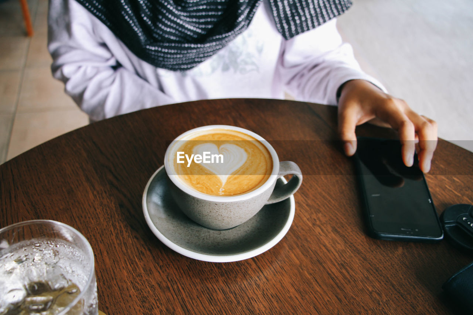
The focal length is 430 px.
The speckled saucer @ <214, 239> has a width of 126 millimetres.
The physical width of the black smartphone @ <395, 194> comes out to 71 millimetres.
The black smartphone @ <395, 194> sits 456 millimetres from the camera.
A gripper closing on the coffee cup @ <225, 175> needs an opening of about 92 millimetres.
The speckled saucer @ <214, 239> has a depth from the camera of 384 millimetres.
